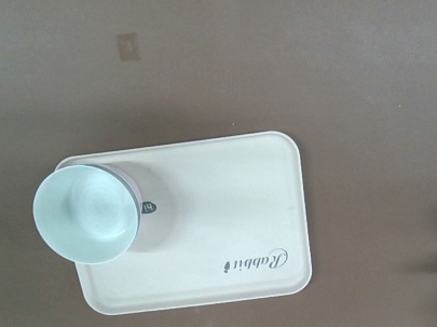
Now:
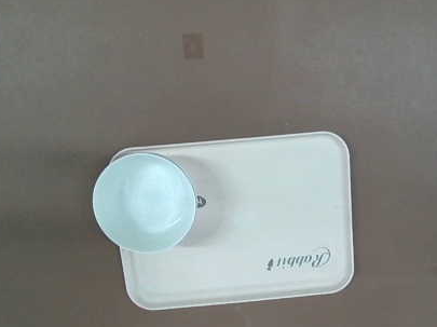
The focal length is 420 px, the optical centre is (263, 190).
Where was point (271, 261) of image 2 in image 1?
[227, 264]
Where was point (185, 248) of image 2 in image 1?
[138, 254]
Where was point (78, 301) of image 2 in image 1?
[38, 308]
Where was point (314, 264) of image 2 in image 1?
[272, 266]
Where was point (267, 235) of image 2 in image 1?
[221, 238]
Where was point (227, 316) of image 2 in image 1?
[187, 319]
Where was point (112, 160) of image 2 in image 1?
[54, 170]
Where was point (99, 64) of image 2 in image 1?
[33, 70]
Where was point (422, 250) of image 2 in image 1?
[384, 248]
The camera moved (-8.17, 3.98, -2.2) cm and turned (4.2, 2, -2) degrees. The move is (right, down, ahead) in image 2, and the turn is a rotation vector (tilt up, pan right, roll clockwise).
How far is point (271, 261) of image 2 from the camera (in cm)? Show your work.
In image 1: (227, 264)
Lens distortion: small
Without the rotation = (227, 264) rotated by (-4.2, -2, 2) degrees = (208, 295)
Disparity in x = 208 - 271 = -63 px
Pixels from centre = 208 - 263 = -55 px
Depth = (focal length * move right - pixels from centre * move ahead) / disparity = (420 * (-8.17) - (-55) * (-2.2)) / (-63) = (-3431.4 - 121) / (-63) = -3552.4 / (-63) = 56.4 cm
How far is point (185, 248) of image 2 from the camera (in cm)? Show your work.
In image 1: (138, 254)
Lens distortion: small
Without the rotation = (138, 254) rotated by (-4.2, -2, 2) degrees = (117, 282)
Disparity in x = 117 - 185 = -68 px
Pixels from centre = 117 - 263 = -146 px
Depth = (focal length * move right - pixels from centre * move ahead) / disparity = (420 * (-8.17) - (-146) * (-2.2)) / (-68) = (-3431.4 - 321.2) / (-68) = -3752.6 / (-68) = 55.2 cm
